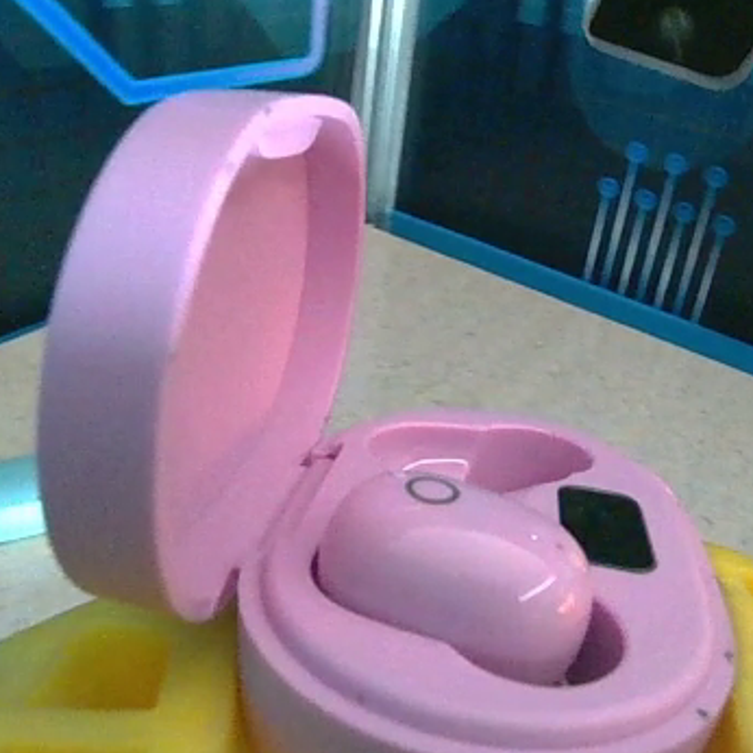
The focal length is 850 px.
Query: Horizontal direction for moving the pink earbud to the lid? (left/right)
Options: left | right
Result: left
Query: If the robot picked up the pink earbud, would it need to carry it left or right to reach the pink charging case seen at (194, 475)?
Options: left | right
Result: left
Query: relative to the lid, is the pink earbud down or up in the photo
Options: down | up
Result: down
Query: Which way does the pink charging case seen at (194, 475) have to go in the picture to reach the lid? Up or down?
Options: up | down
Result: up
